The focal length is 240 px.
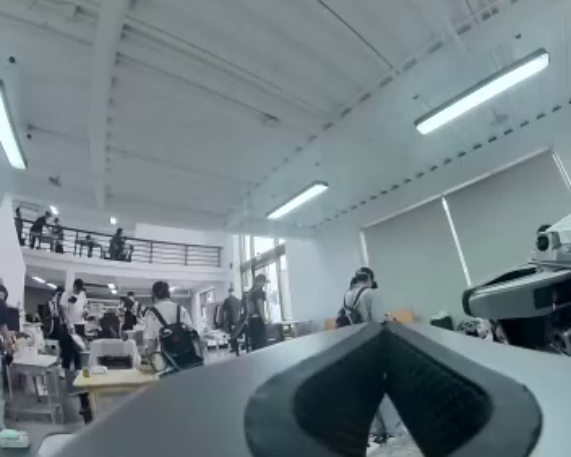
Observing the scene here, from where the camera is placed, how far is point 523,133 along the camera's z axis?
1955 millimetres

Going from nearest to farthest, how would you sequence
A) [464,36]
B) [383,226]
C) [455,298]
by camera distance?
1. [464,36]
2. [455,298]
3. [383,226]

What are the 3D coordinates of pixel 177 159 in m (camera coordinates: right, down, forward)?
(-1.197, -0.710, 2.695)

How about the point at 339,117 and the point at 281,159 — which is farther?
the point at 281,159

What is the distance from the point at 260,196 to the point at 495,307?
3.64 metres

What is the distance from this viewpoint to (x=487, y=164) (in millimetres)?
2410

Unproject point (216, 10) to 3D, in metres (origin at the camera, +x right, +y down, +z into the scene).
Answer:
(-0.512, -1.238, 1.191)

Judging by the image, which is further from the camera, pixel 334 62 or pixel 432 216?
pixel 432 216

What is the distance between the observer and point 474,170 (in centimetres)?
257.4

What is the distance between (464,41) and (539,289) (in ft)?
6.60

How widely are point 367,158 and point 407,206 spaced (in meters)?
1.30

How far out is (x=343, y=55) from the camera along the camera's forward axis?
145.4 cm

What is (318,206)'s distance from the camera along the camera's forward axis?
4200 mm

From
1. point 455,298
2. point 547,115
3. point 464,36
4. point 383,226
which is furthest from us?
point 383,226

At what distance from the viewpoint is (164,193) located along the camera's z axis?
11.410 feet

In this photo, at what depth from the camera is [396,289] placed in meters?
3.72

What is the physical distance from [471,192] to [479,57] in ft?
6.79

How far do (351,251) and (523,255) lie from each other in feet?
9.50

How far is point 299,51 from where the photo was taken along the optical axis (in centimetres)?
144.9

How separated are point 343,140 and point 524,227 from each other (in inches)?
101.67

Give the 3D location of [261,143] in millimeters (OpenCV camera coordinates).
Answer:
(-266, -852, 2485)

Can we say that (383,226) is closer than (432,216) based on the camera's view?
No

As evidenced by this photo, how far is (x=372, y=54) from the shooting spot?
1408 millimetres
